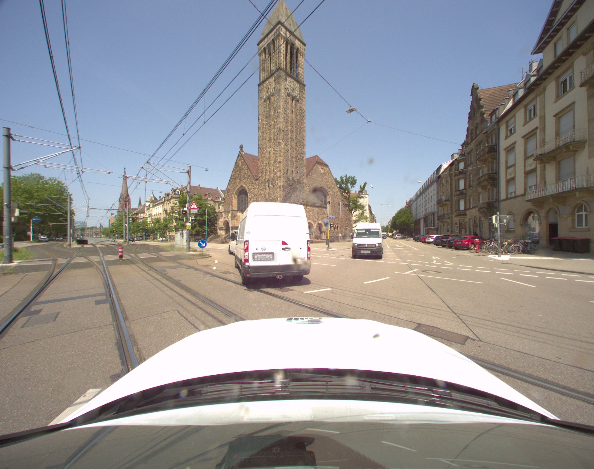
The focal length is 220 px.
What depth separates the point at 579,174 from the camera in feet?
50.9

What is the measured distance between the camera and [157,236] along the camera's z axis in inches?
2558

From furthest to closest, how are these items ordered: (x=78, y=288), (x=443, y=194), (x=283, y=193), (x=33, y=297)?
(x=443, y=194) → (x=283, y=193) → (x=78, y=288) → (x=33, y=297)

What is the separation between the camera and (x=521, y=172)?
77.5 feet

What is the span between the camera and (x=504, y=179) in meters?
26.9

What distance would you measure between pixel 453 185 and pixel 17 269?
57.5 metres

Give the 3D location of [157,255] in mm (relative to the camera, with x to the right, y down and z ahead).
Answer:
(-11678, 1774, 18109)

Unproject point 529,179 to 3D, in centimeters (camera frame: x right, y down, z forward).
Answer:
(2314, -533, 2252)

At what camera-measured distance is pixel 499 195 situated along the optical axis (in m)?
27.7

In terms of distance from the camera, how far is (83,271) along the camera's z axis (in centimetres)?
997

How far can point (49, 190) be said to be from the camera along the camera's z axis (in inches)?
2691

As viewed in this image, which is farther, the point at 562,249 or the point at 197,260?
the point at 562,249

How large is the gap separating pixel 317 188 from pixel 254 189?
14.5 metres

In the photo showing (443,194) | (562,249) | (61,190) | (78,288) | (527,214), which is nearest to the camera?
(78,288)

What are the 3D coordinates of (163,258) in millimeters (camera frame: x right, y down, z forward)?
(-9483, 1746, 15304)

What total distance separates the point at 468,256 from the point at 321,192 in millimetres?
39935

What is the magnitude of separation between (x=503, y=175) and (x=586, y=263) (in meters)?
20.0

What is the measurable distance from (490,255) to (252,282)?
18.6m

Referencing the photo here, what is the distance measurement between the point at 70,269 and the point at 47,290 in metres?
5.37

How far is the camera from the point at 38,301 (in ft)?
18.3

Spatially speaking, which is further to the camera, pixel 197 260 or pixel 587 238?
pixel 587 238

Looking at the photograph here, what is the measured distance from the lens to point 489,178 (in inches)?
1120
